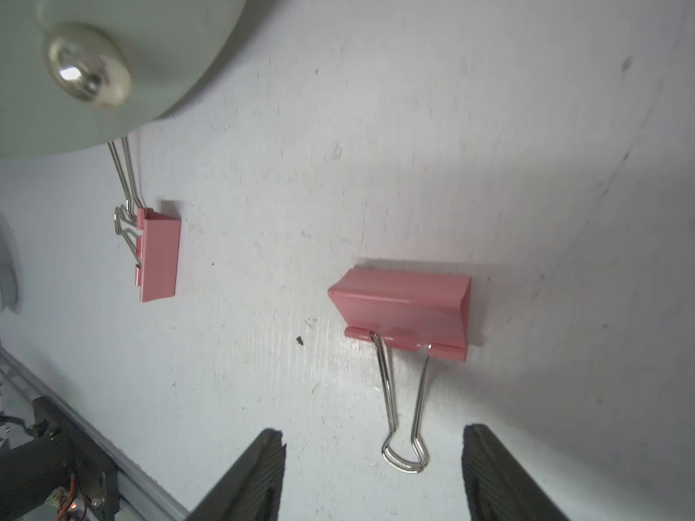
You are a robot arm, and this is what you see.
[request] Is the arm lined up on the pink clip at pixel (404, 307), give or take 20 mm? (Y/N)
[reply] N
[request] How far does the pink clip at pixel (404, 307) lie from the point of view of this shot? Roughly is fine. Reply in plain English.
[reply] I'd say 99 mm.
